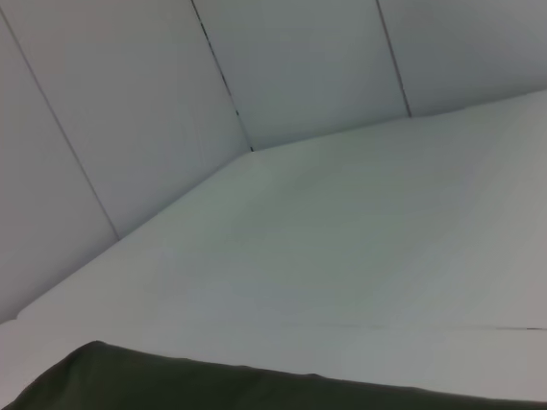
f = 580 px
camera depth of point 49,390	53.3cm
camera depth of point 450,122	90.0cm
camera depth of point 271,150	121.0cm
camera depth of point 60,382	54.2cm
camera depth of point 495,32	86.4cm
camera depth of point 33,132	92.2cm
